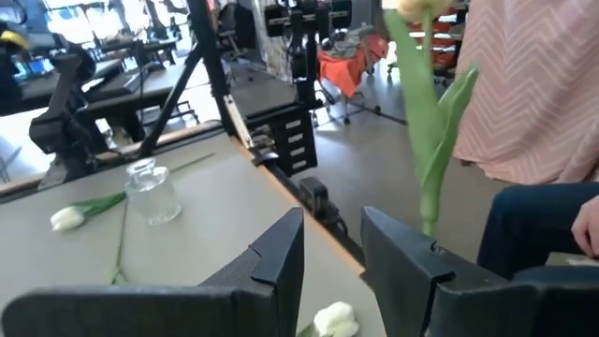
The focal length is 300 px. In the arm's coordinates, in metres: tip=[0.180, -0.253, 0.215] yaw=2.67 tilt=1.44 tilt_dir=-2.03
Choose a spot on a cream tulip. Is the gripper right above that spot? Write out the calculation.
Cream tulip: pixel (426, 132)
Going straight down, the gripper lands: below the picture
Offset right in the picture ≈ 0.053 m
Offset up in the picture ≈ 0.054 m
Picture right, in the arm's axes = (cos(yaw), sin(yaw)) = (cos(2.67), sin(2.67)) = (-0.891, 0.454)
Picture up, in the arm's axes = (-sin(yaw), cos(yaw)) = (-0.454, -0.891)
Move = offset right * picture right + offset up * picture up = 0.053 * (-0.891, 0.454) + 0.054 * (-0.454, -0.891) = (-0.072, -0.024) m
Target = tip + move = (0.180, -0.253) + (-0.072, -0.024) = (0.108, -0.277) m
Length of the move = sqrt((-0.072)^2 + (-0.024)^2) = 0.076 m
Lined up (within 0.02 m)? 0.076 >= 0.02, so no
